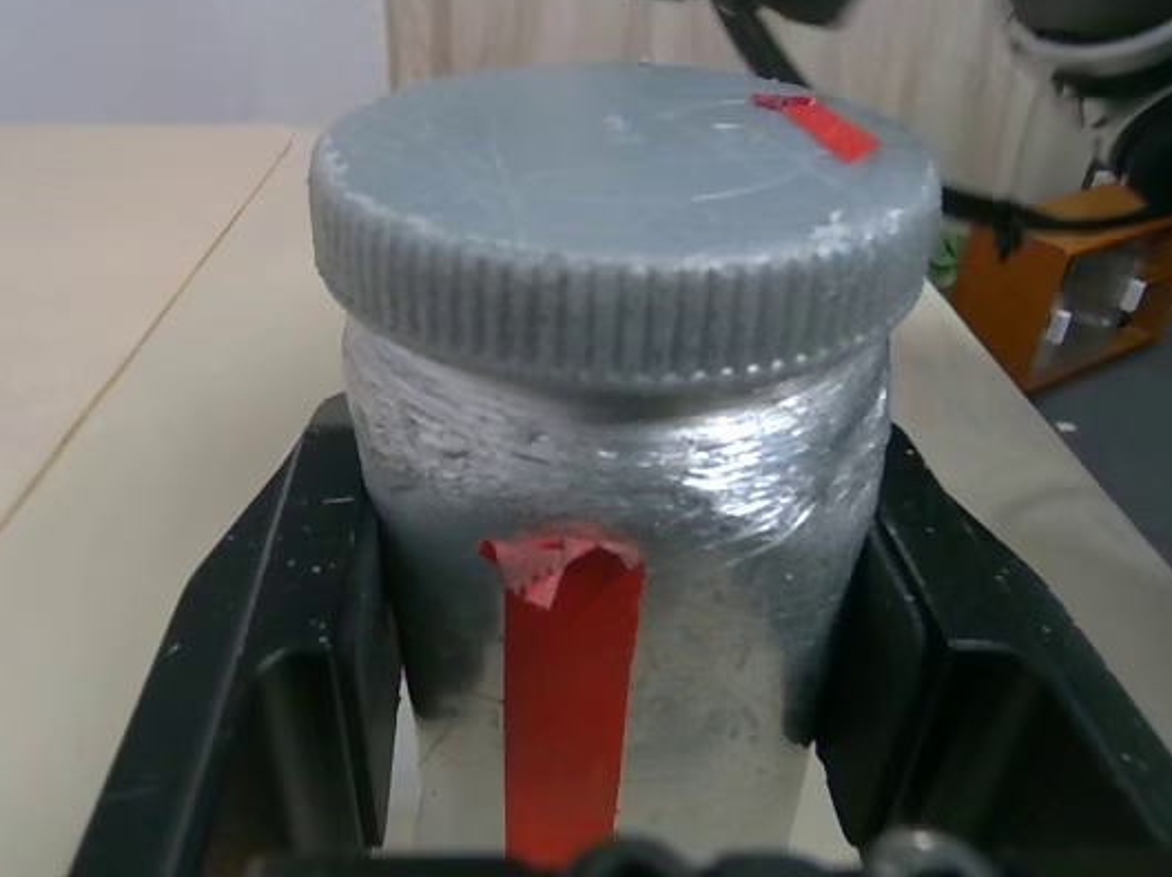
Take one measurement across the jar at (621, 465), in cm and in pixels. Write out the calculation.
Physical size ≈ 3.9 cm
Endpoints: (364, 465), (880, 465)
Size in the image = 880 − 364 = 516 px
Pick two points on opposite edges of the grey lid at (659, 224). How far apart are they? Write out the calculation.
Physical size ≈ 4.2 cm
Endpoints: (313, 224), (936, 224)
Size in the image = 936 − 313 = 623 px
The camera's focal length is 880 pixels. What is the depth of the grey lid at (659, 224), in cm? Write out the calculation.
Distance = focal length × physical size ÷ size in the image = 880 × 4.2 ÷ 623 = 5.9 cm
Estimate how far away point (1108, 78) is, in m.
0.22
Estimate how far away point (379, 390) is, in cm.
6.3
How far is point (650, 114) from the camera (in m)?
0.07
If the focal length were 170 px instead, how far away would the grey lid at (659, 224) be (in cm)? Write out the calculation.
Distance = focal length × physical size ÷ size in the image = 170 × 4.2 ÷ 623 = 1.1 cm
